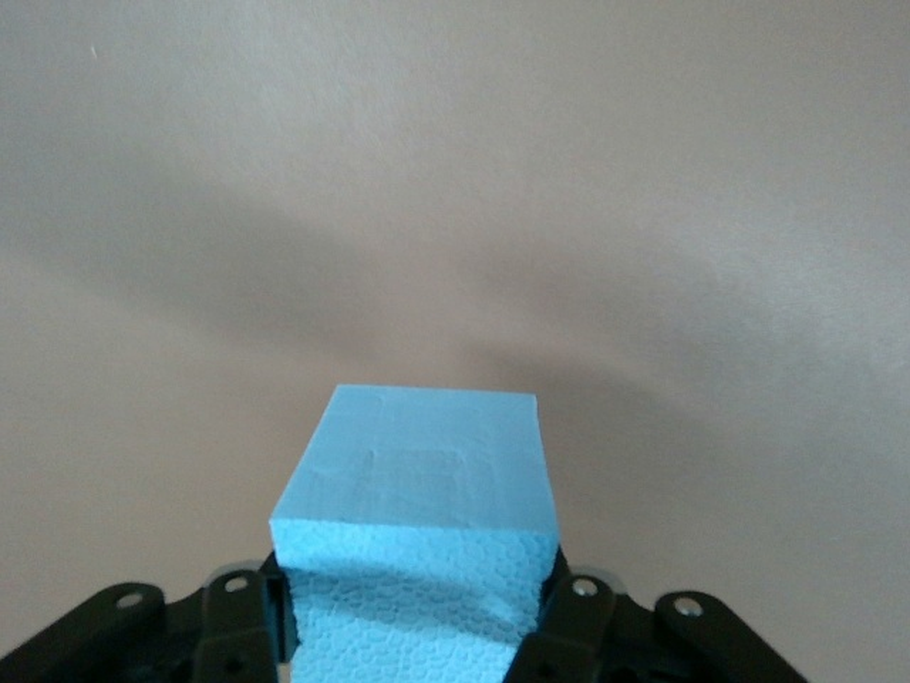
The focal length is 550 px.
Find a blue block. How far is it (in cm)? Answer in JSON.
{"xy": [415, 532], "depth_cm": 10.8}
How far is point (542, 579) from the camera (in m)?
0.114
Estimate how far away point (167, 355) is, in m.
0.316
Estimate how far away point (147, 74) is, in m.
0.275
